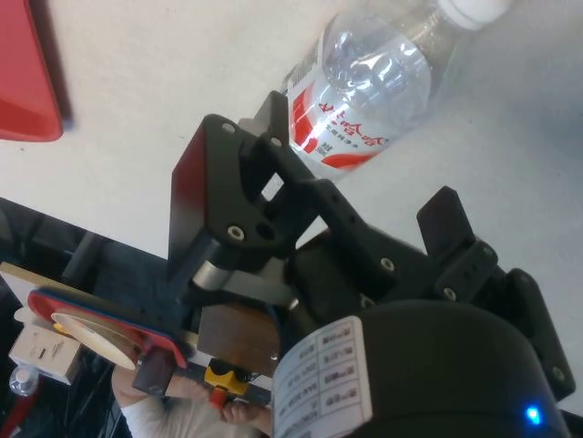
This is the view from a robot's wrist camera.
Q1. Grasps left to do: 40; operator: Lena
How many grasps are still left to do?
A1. 40 grasps

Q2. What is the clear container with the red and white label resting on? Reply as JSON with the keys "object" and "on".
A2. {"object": "clear plastic bottle", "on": "pale tabletop"}

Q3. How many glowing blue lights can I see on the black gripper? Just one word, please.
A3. One

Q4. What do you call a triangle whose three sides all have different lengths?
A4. It is called a scalene triangle.

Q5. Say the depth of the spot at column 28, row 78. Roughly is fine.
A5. 17 inches.

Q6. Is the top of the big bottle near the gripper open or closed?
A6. Closed, with its lid on

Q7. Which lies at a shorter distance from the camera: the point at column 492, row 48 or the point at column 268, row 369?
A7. The point at column 492, row 48.

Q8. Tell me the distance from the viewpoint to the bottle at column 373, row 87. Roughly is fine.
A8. 10 inches.

